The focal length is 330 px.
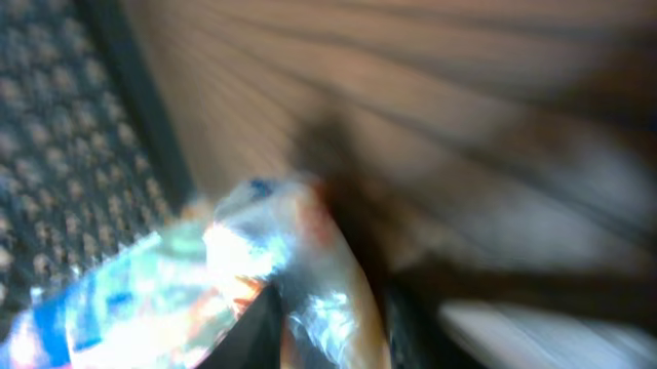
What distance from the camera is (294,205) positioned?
0.283 feet

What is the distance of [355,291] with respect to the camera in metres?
0.08

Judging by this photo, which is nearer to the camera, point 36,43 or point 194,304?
point 36,43

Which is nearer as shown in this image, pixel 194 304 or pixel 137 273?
pixel 137 273

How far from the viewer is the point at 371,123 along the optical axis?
0.233ft

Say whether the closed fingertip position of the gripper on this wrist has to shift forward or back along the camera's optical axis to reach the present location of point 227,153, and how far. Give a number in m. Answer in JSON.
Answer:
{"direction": "forward", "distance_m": 0.111}

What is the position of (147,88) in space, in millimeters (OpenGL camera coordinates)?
(-207, 110, -385)

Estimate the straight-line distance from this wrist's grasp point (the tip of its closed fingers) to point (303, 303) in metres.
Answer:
0.01

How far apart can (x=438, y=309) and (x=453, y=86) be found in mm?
55

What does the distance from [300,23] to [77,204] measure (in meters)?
0.41

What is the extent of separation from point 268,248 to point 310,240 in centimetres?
1.1

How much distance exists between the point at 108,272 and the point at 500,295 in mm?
1054

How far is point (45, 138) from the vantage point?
0.33 meters

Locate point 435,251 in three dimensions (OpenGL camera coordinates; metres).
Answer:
(0.024, -0.015, -0.071)

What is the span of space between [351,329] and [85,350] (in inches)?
45.60

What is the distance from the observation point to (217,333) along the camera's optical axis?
3.958 feet

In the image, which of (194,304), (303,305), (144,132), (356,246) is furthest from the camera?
(194,304)

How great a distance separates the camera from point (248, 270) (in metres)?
0.09

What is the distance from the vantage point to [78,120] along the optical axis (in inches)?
13.65

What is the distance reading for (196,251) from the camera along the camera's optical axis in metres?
1.02

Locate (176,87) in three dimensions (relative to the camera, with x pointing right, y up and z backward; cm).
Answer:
(-11.6, 7.4, -25.8)

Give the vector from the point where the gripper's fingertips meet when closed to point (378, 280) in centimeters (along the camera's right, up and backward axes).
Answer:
(1.6, 0.5, -0.6)

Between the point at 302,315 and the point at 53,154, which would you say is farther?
the point at 53,154

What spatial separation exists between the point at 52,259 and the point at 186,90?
30.2 cm

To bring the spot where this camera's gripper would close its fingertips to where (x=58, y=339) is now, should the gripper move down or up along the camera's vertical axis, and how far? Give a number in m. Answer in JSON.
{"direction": "down", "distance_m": 0.378}

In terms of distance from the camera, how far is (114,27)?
0.34 meters

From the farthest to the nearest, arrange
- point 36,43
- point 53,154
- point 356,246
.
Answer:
point 53,154 > point 36,43 > point 356,246
